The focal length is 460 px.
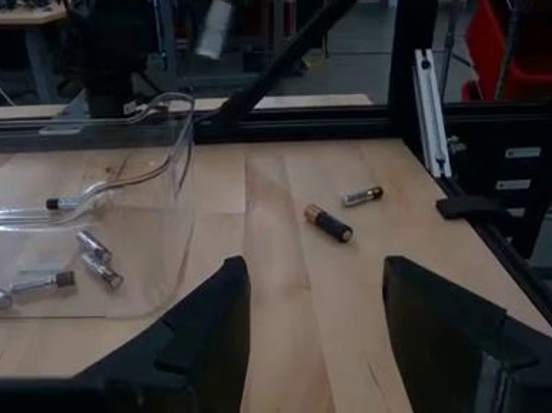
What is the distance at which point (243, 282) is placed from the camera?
91mm

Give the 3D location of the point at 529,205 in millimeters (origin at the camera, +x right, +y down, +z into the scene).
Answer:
(339, -1, 620)

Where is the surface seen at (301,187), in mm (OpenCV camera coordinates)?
(26, -20, 472)

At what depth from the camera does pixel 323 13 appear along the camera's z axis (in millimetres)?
513

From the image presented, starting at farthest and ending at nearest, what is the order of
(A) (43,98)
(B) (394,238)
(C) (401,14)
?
1. (A) (43,98)
2. (C) (401,14)
3. (B) (394,238)

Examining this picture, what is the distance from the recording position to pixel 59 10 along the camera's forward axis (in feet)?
7.503

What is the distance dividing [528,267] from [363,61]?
13.690 feet

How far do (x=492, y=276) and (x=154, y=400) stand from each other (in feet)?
1.135

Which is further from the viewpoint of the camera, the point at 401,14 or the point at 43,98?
the point at 43,98

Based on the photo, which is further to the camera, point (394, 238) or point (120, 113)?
point (120, 113)

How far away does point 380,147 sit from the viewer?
0.558m

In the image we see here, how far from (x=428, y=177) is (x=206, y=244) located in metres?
0.251

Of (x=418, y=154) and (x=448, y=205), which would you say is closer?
(x=448, y=205)

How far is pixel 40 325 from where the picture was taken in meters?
0.304

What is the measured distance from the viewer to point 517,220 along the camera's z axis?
63.3 centimetres

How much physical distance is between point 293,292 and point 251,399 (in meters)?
0.092

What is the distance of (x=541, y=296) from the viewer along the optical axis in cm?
32.4

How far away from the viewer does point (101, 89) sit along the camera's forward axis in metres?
0.529

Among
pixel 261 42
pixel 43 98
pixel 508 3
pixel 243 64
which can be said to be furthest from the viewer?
pixel 261 42

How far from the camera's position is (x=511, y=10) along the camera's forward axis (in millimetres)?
1311

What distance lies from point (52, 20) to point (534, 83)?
2.085m

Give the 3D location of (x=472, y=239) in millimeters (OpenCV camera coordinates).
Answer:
(164, 28, 388)

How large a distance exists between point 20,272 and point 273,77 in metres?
0.341
